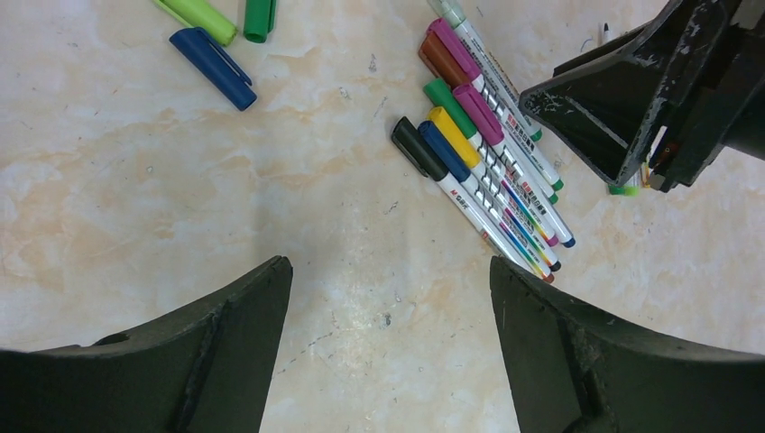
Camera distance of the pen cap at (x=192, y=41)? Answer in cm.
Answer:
17 centimetres
